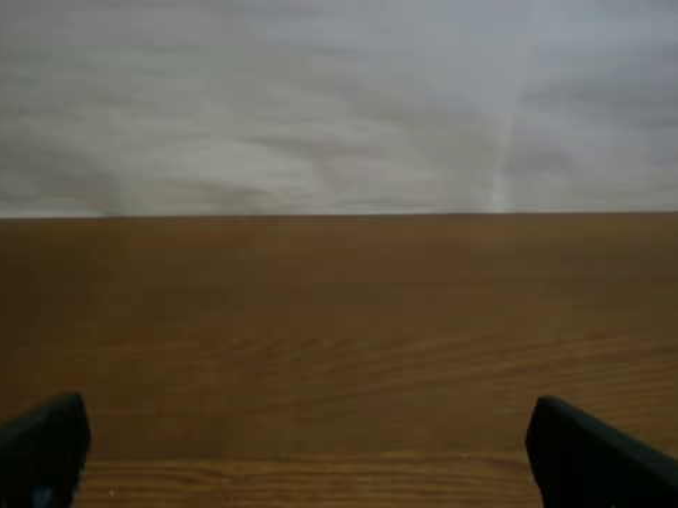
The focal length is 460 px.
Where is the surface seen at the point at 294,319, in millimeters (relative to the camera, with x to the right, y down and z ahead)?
(-45, 65, 453)

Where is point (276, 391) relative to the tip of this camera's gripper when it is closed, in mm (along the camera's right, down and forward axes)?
(-44, 76, 274)

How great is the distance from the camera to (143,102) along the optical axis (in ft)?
1.85

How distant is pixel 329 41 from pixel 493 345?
1.274ft

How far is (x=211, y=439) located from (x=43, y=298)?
27.7 centimetres

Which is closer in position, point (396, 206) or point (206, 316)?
point (206, 316)

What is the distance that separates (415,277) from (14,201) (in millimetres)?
567

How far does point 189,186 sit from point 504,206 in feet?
1.47

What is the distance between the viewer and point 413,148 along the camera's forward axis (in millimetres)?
623

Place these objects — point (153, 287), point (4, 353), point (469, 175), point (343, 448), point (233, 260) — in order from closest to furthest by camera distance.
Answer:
point (343, 448), point (4, 353), point (153, 287), point (233, 260), point (469, 175)

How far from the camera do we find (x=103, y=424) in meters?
0.33

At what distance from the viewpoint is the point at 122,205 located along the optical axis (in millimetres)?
633

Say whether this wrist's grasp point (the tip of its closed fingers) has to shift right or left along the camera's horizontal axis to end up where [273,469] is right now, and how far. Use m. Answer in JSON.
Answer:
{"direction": "left", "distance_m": 0.038}

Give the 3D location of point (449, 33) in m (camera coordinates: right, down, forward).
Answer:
(0.130, -0.262, 0.554)

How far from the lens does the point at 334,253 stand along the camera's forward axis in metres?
0.57

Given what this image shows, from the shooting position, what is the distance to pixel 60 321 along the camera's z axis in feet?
1.43

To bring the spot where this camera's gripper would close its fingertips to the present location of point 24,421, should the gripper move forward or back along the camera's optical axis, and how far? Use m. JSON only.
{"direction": "back", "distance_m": 0.019}

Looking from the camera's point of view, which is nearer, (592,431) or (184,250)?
(592,431)

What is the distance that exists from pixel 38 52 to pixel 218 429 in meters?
0.50

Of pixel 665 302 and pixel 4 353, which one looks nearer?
pixel 4 353

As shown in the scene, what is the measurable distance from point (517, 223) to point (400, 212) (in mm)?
161

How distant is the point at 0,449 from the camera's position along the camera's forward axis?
7.0 cm

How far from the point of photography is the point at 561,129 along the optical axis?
0.62m

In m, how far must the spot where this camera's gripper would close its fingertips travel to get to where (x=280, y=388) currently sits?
0.29

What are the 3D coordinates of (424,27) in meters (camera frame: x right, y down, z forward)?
(0.100, -0.267, 0.548)

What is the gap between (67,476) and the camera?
0.09 m

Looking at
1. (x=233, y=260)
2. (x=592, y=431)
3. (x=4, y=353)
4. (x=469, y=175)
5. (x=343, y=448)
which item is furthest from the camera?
(x=469, y=175)
